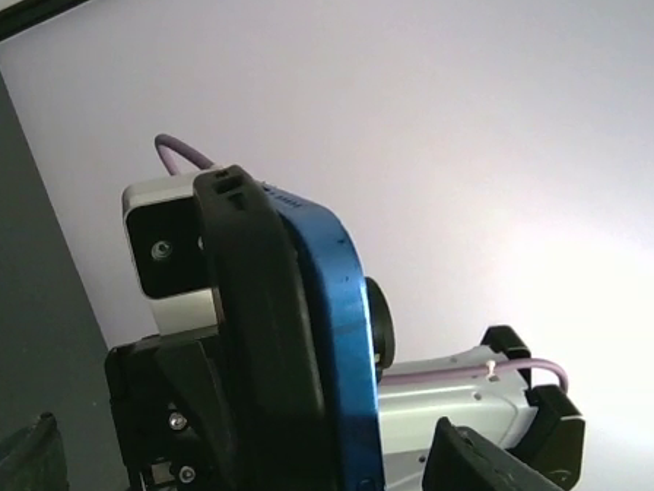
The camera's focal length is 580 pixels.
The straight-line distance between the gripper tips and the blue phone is 35 mm.
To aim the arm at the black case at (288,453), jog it 7 mm right and 0 mm up.
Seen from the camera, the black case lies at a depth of 96 mm.
